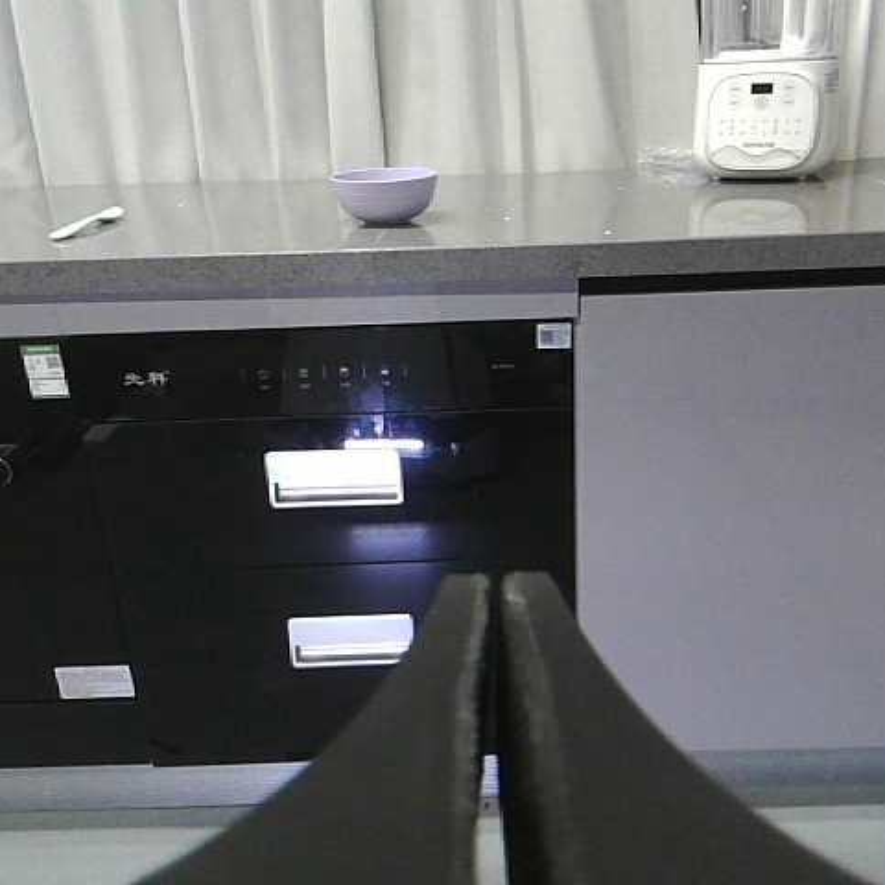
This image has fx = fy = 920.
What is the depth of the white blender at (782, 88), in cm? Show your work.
Real size ≈ 20.2 cm
Endpoints: (698, 85), (838, 91)
Size in pixels = √((838 - 698)² + (91 - 85)²) = 140 px
Distance from the camera = focal length · real size / size in pixels = 920 · 20.2 / 140 = 132.7 cm
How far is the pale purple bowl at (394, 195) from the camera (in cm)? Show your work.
Real size ≈ 11.2 cm
Endpoints: (338, 195), (432, 195)
Size in pixels = 432 - 338 = 94 px
Distance from the camera = focal length · real size / size in pixels = 920 · 11.2 / 94 = 109.6 cm
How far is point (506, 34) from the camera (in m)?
1.531
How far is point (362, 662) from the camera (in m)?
1.245
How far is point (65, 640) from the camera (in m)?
1.211
